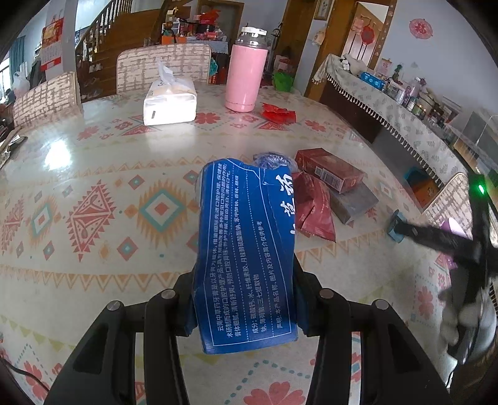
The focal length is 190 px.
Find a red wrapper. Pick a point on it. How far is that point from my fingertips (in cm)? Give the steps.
Where the fingertips would meet: at (247, 257), depth: about 13.1 cm
Red wrapper: at (313, 212), depth: about 18.3 cm
Ahead = object depth - fingertip depth = 18.3 - 13.1 = 5.2 cm
Right of the fingertips: about 6.6 cm
Down from the fingertips: about -2.9 cm
Distance = sqrt(ahead^2 + right^2 + down^2) = sqrt(5.2^2 + 6.6^2 + (-2.9)^2) = 8.9 cm
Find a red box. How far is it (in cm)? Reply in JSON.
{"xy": [341, 176], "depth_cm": 21.2}
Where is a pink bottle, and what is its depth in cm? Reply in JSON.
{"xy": [249, 51], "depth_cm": 26.2}
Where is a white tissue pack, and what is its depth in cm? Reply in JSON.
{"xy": [170, 102], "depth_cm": 26.3}
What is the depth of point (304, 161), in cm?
25.6
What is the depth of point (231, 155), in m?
0.266
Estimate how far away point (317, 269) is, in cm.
17.6
